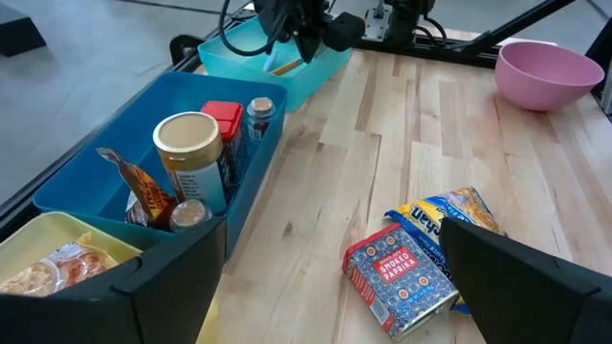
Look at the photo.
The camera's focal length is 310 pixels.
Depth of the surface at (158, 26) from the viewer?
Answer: 297.6 cm
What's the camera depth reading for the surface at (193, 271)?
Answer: 8.0 cm
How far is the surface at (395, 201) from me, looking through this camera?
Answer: 37.9 cm
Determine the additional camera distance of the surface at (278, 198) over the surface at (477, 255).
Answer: 29.1 cm
